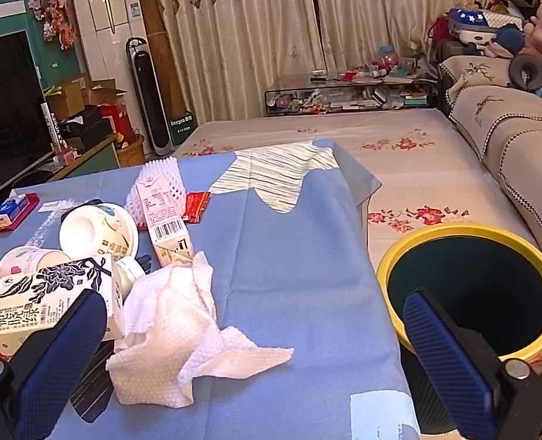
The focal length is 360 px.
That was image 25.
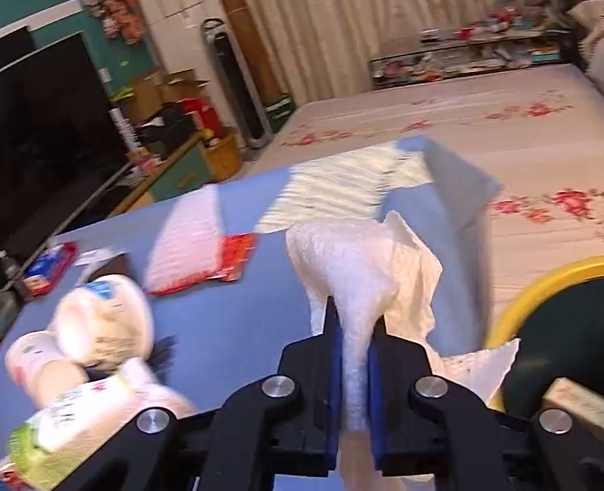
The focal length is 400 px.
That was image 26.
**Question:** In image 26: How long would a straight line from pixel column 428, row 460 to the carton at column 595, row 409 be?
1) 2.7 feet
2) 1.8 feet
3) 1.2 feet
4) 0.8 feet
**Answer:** 3) 1.2 feet

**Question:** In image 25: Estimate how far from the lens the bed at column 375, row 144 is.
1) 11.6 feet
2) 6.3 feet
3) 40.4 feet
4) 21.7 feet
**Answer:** 2) 6.3 feet

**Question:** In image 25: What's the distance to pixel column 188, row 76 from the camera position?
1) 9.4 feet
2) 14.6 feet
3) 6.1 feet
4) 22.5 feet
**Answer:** 1) 9.4 feet

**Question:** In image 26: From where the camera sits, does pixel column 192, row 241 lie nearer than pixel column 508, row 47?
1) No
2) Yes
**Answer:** 2) Yes

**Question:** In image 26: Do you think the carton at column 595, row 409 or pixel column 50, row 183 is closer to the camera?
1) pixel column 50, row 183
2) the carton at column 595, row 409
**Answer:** 2) the carton at column 595, row 409

